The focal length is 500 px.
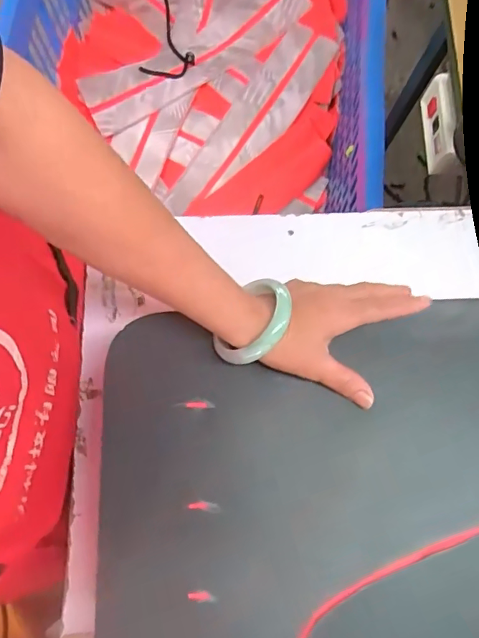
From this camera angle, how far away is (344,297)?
0.417 metres

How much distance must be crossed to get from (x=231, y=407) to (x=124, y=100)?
895mm

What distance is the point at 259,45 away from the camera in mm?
1169

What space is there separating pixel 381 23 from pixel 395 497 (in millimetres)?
793

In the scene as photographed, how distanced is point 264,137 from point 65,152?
861mm

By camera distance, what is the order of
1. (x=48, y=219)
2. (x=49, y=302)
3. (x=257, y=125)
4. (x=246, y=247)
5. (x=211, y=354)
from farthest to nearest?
1. (x=257, y=125)
2. (x=246, y=247)
3. (x=211, y=354)
4. (x=49, y=302)
5. (x=48, y=219)

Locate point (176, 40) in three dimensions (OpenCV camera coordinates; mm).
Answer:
(-148, -658, 1185)

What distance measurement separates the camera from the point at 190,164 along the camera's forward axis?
3.614ft

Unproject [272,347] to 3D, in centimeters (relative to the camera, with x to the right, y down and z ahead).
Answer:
(2.5, 2.1, 38.0)

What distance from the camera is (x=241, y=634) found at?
37.0cm

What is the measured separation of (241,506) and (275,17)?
112.5 cm

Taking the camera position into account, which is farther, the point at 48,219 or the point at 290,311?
the point at 290,311

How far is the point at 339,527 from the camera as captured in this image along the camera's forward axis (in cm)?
39.1

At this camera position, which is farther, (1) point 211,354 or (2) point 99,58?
(2) point 99,58

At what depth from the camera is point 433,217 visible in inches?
21.10

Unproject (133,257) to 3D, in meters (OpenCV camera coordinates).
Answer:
(-0.067, -0.039, 0.317)

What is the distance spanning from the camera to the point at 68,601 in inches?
17.25

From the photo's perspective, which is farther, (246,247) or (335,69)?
(335,69)

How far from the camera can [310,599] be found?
373 millimetres

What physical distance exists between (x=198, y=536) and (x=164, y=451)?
71mm

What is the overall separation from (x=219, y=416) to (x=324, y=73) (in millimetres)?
943

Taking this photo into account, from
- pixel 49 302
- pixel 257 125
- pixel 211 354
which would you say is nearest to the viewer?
pixel 49 302

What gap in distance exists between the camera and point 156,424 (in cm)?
40.8
